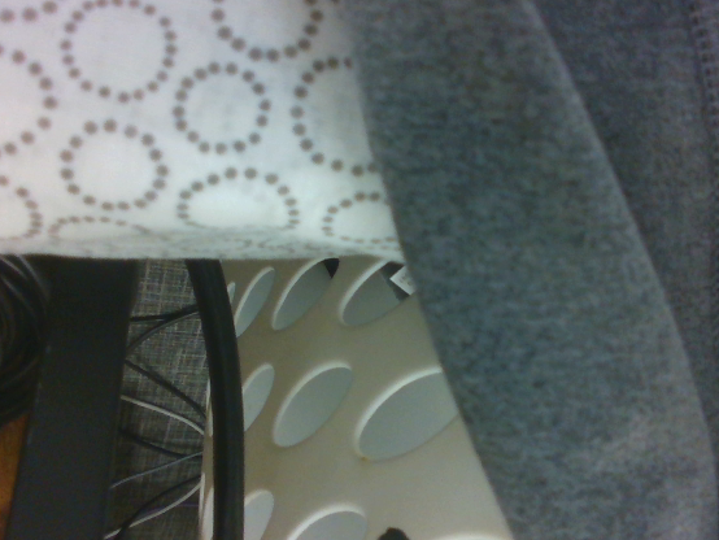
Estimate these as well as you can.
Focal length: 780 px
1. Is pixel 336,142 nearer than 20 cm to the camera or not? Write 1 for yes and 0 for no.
1
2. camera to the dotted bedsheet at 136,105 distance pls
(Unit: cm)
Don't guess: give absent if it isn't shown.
11 cm
